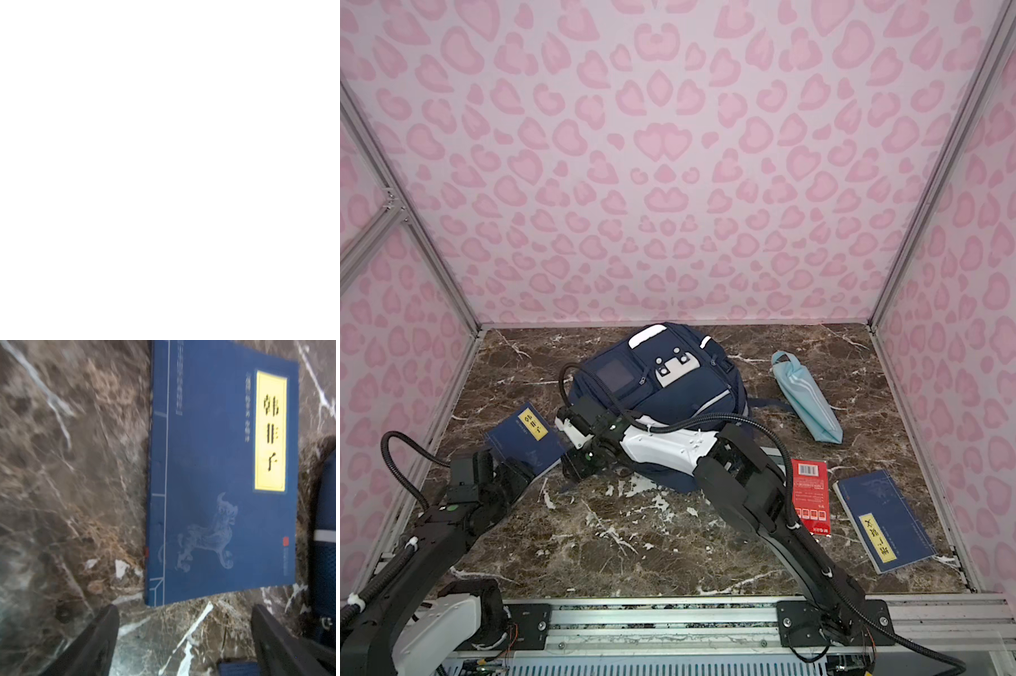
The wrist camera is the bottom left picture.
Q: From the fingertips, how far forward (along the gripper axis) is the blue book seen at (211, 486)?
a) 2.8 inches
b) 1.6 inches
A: a
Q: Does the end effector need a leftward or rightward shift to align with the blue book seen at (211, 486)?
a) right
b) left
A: a
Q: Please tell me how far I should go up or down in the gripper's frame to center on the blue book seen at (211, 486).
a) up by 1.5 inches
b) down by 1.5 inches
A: a
